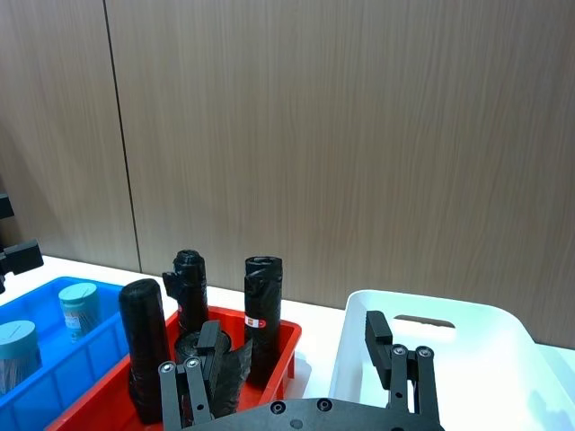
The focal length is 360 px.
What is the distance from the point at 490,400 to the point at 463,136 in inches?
13.33

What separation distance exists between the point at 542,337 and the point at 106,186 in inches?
31.94

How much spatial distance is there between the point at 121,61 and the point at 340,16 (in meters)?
0.39

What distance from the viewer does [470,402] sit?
42.4 cm

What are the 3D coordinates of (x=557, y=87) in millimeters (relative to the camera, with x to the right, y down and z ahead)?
(341, -162, 440)

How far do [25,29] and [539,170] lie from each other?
891mm

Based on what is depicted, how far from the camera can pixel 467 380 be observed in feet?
1.46

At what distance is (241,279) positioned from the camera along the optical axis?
678mm

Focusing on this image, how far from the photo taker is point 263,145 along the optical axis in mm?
584

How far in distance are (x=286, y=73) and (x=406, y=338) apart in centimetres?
41.7

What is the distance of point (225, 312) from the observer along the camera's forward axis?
48.7 centimetres

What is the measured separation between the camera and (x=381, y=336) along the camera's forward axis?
5.63 inches

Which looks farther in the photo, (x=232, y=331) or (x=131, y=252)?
(x=131, y=252)

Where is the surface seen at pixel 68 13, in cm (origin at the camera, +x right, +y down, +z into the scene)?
(-38.3, -35.7, 61.8)

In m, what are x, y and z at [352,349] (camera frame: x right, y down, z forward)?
(0.086, 0.172, 0.453)

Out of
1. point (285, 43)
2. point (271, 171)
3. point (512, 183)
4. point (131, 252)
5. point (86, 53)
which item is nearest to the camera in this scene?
point (512, 183)

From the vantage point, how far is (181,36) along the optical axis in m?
0.57

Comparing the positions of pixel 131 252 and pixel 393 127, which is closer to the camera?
pixel 393 127

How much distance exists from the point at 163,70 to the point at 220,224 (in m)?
0.28

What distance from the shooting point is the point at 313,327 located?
0.58 m

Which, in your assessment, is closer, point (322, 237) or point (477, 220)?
point (477, 220)

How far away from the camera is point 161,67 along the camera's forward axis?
1.969ft

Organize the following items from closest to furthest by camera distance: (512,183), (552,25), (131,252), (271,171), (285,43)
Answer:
(552,25)
(512,183)
(285,43)
(271,171)
(131,252)
